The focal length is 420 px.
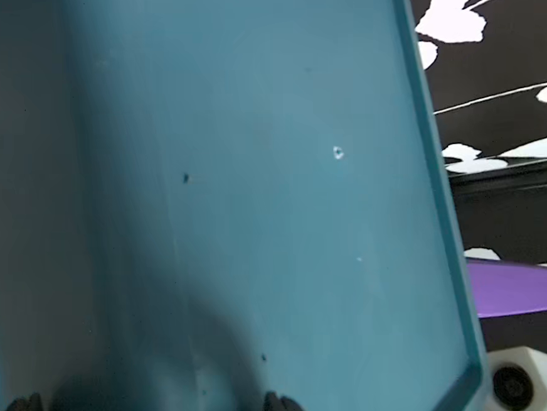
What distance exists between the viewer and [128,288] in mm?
71

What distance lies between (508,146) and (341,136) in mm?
623

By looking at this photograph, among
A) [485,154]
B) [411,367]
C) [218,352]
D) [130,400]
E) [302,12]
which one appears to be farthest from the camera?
[485,154]

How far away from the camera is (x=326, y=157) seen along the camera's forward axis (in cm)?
14.4

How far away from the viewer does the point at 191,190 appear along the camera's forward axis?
0.094 metres

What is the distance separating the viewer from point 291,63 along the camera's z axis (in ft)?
0.444

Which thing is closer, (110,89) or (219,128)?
(110,89)

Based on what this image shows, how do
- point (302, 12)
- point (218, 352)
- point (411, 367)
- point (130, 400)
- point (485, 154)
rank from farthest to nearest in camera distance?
point (485, 154) > point (411, 367) > point (302, 12) > point (218, 352) > point (130, 400)

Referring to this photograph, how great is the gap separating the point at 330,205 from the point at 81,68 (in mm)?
91

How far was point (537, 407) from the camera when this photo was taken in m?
0.244

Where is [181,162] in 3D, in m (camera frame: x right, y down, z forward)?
(-0.021, -0.009, 0.093)

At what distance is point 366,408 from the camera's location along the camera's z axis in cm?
14.2

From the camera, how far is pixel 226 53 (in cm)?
11.0

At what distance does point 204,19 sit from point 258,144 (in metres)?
0.034

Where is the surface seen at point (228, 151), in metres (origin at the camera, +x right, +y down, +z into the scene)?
(-0.012, -0.013, 0.106)

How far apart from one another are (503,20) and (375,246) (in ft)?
1.061

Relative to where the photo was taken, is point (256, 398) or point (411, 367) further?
point (411, 367)

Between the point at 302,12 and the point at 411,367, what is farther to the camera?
the point at 411,367

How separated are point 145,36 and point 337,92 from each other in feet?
0.279

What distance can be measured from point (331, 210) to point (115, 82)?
0.086 meters

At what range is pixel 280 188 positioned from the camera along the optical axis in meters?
0.122

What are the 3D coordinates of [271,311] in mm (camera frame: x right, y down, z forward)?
(-1, 25, 111)

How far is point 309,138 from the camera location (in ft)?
0.452
